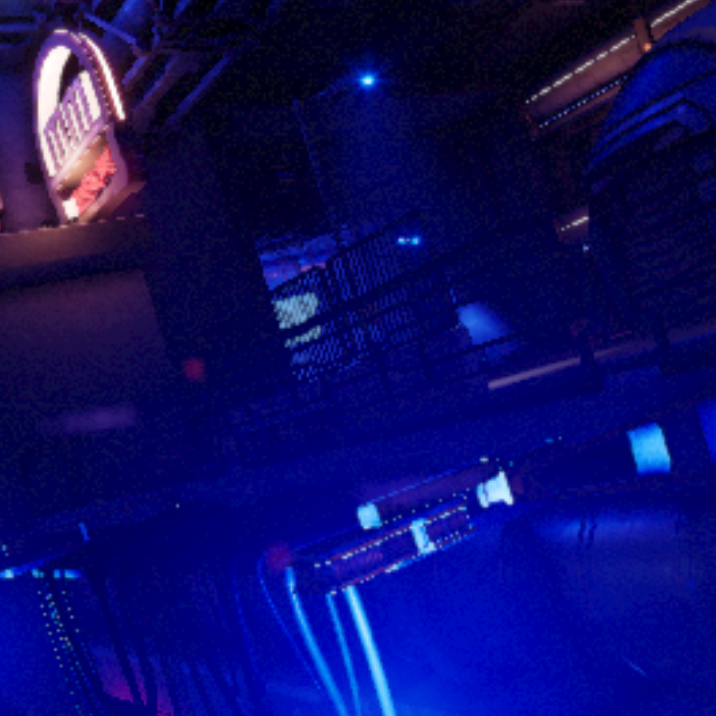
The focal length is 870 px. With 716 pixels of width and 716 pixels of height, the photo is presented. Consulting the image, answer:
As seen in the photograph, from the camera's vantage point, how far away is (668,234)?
669 inches

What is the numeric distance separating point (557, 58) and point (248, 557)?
31.6 m

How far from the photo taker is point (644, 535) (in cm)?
638

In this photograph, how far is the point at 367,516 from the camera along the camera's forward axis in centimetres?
313

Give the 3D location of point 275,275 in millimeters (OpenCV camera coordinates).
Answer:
(-4657, -4167, 46600)

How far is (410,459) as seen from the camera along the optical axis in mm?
7357

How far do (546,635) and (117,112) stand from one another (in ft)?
46.4

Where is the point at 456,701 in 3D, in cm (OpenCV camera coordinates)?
(90, 327, 812)

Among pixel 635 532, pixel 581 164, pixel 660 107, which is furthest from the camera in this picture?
pixel 581 164

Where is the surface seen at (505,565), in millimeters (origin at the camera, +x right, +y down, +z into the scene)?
(1181, 1756, 7309)

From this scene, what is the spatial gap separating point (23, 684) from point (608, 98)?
26.4 metres

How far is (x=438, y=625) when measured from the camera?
8.05 meters

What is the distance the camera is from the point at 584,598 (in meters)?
6.69

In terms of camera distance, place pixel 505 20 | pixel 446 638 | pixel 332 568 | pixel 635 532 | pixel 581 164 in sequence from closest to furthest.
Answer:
pixel 332 568 < pixel 635 532 < pixel 446 638 < pixel 505 20 < pixel 581 164

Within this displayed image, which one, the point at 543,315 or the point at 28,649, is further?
the point at 543,315

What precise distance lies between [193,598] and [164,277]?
12727 mm

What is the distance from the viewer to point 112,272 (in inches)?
741

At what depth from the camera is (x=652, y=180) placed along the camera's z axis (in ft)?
55.8

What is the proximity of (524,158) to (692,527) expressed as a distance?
2945 cm

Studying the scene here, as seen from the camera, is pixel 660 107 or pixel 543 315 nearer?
pixel 660 107

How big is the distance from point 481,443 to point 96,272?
13.8 metres

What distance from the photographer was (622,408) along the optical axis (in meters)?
5.78

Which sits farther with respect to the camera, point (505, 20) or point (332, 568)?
point (505, 20)
